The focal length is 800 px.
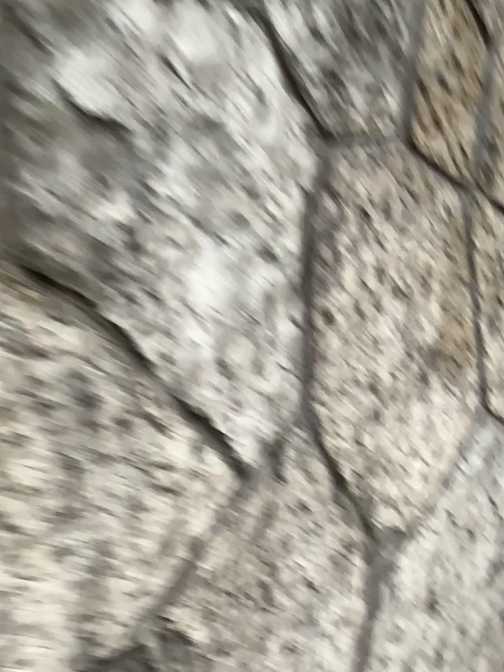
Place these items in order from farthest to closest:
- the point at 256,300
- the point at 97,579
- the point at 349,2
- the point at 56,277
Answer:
the point at 349,2 > the point at 256,300 > the point at 97,579 > the point at 56,277

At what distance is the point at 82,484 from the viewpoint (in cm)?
74

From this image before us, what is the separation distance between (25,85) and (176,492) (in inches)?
16.6

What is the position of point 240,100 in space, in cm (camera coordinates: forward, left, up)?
(87, 1, 25)

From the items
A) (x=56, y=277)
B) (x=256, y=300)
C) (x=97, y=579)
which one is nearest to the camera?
(x=56, y=277)

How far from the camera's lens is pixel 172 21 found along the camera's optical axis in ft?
2.55

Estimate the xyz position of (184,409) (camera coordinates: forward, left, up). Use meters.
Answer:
(0.83, 0.07, -0.08)

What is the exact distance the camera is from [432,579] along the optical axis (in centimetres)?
131

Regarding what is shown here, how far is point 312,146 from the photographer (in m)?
0.96

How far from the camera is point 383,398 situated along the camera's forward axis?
1.14m

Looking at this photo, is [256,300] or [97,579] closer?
[97,579]

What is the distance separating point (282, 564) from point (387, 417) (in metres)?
0.28

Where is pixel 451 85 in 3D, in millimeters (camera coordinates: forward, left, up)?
(1215, -301, 377)

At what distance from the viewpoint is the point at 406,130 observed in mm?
1126

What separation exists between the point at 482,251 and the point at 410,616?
0.61 meters

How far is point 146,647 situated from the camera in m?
0.83

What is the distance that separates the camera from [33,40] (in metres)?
0.65

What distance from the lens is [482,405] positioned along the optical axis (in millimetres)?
1391

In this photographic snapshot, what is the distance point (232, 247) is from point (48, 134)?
0.26m

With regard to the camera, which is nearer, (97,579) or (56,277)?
(56,277)

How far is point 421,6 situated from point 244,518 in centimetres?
74

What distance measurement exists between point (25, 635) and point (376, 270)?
646 millimetres

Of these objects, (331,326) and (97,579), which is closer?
(97,579)
